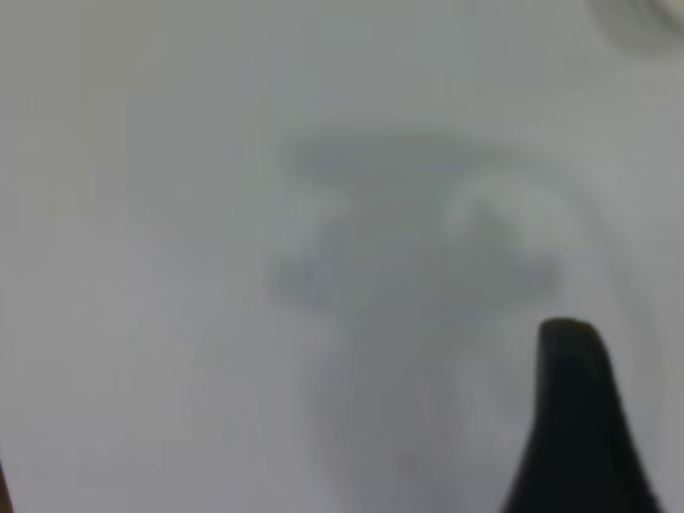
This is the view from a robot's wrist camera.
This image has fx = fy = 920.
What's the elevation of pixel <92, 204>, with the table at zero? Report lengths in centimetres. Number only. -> 0.0
